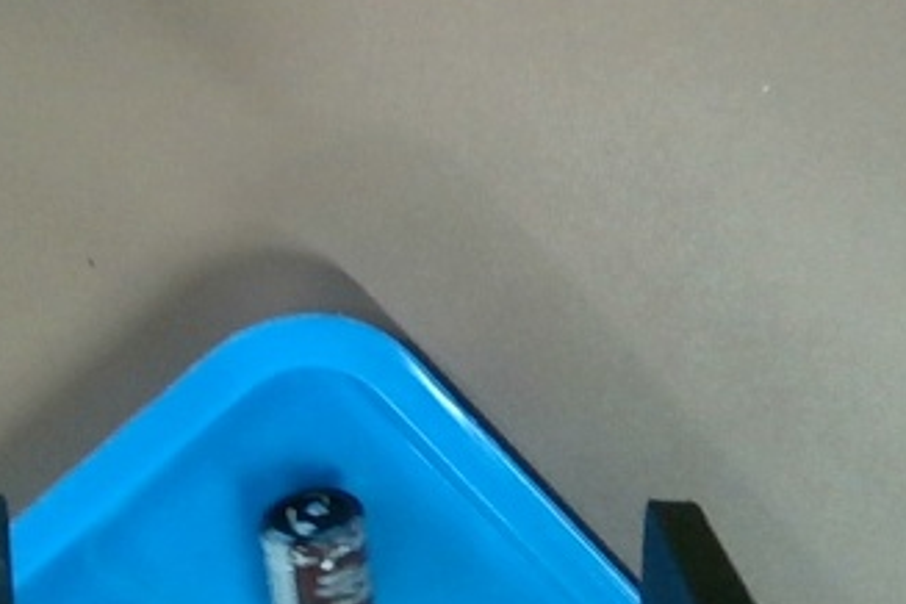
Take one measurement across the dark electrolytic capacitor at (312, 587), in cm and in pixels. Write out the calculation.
Real span: about 2.8 cm
Edge pixels: (272, 593), (371, 579)
Span in the image = sqrt((371 - 272)^2 + (593 - 579)^2) = 100 px
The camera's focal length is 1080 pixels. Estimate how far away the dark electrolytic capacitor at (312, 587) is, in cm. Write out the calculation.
Distance = focal length * real span / span in the image = 1080 * 2.8 / 100 = 30.2 cm
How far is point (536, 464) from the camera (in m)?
0.319
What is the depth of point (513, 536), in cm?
32.2
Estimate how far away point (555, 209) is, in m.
0.303
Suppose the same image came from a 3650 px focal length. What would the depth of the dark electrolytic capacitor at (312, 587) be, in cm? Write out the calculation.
Distance = focal length * real span / span in the image = 3650 * 2.8 / 100 = 102.2 cm
